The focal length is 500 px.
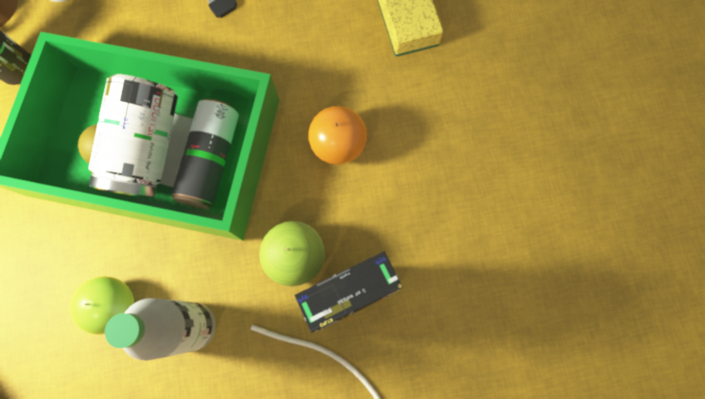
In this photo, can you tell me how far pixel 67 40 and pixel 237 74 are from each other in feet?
0.729

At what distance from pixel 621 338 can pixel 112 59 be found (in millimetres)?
729

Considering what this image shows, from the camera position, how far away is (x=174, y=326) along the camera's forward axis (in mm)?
491

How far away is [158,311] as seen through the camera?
48.3 centimetres

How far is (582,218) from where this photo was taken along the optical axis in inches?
25.48

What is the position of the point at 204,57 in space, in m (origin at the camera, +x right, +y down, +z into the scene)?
(-0.209, -0.200, 0.707)

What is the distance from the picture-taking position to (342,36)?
0.711 meters

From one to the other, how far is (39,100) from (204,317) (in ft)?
1.161

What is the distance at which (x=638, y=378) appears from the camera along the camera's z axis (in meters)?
0.602

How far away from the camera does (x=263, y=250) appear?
58.3 cm

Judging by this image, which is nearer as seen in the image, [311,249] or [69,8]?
[311,249]

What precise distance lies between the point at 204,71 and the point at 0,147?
0.843 ft

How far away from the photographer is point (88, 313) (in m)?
0.568

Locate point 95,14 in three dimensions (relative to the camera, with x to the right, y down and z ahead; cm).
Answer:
(-37.2, -26.7, 72.5)

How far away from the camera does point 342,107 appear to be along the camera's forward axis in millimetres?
627

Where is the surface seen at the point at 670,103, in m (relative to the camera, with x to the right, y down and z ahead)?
(0.432, -0.130, 0.681)

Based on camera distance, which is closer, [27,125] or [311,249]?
[311,249]

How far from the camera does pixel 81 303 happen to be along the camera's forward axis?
570mm

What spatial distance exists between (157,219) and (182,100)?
0.586ft

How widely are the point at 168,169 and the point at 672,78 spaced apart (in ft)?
2.279

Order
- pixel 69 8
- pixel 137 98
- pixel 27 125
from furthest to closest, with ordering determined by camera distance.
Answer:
1. pixel 69 8
2. pixel 27 125
3. pixel 137 98

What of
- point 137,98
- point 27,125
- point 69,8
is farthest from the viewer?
point 69,8
